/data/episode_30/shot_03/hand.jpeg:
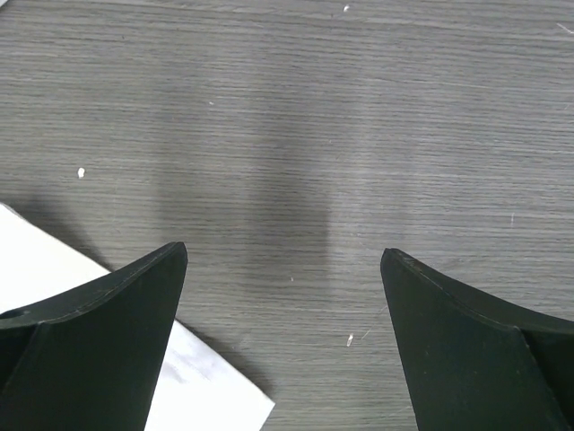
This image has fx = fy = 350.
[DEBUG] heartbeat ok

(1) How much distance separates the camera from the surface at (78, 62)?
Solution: From the viewpoint of this photo, the surface at (78, 62) is 7.3 in away.
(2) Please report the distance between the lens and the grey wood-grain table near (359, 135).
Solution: The range from the camera to the grey wood-grain table near (359, 135) is 8.0 in.
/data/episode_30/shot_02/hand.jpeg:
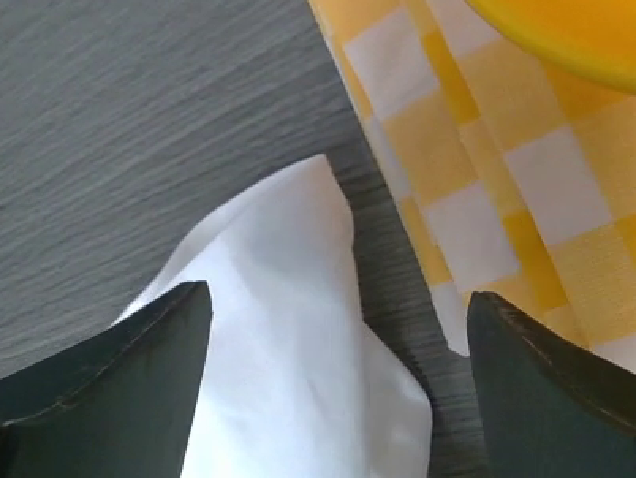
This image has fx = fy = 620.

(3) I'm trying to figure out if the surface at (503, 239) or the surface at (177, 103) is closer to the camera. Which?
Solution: Between the surface at (503, 239) and the surface at (177, 103), the one more in the foreground is the surface at (503, 239).
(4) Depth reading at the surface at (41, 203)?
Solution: The distance from the camera to the surface at (41, 203) is 9.9 in.
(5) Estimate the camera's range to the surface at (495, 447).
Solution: From the viewpoint of this photo, the surface at (495, 447) is 4.8 in away.
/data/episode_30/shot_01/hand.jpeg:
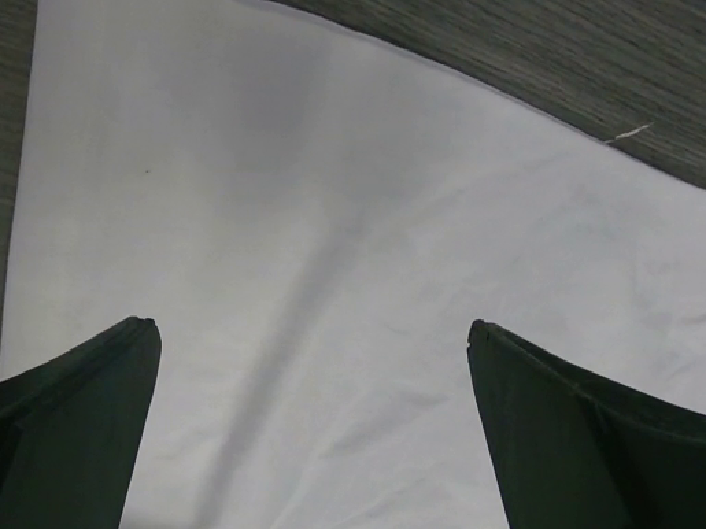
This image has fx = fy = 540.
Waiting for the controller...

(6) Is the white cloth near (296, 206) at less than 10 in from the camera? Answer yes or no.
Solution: yes
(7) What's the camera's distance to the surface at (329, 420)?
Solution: Along the camera's viewing axis, the surface at (329, 420) is 9.9 in out.
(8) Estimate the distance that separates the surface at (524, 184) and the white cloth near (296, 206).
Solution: The surface at (524, 184) and the white cloth near (296, 206) are 3.7 in apart.
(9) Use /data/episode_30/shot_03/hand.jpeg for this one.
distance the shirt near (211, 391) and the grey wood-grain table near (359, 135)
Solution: Between the shirt near (211, 391) and the grey wood-grain table near (359, 135), the distance is 6.7 in.
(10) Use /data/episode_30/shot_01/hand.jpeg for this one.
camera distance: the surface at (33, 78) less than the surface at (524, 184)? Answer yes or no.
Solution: yes
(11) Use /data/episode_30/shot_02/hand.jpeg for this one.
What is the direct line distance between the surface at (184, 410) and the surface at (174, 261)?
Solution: The surface at (184, 410) and the surface at (174, 261) are 3.5 in apart.
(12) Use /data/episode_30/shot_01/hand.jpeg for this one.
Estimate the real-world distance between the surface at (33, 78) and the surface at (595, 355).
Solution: The direct distance between the surface at (33, 78) and the surface at (595, 355) works out to 10.6 in.
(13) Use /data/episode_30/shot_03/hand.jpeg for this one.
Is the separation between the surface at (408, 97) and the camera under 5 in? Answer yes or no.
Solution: no
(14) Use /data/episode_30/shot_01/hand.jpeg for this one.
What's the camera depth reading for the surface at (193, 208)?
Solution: The surface at (193, 208) lies at roughly 7.8 in from the camera.
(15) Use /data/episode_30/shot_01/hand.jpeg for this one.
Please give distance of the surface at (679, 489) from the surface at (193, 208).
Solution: The direct distance between the surface at (679, 489) and the surface at (193, 208) works out to 6.7 in.
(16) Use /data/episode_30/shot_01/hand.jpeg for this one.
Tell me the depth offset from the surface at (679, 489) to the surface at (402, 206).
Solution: The depth gap between the surface at (679, 489) and the farther surface at (402, 206) is 5.9 in.
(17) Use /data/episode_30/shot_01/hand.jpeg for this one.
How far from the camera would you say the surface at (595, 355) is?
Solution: The image puts the surface at (595, 355) at a depth of 10.7 in.
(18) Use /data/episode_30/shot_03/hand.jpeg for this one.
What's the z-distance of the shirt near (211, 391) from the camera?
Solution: The shirt near (211, 391) is at a depth of 7.9 in.
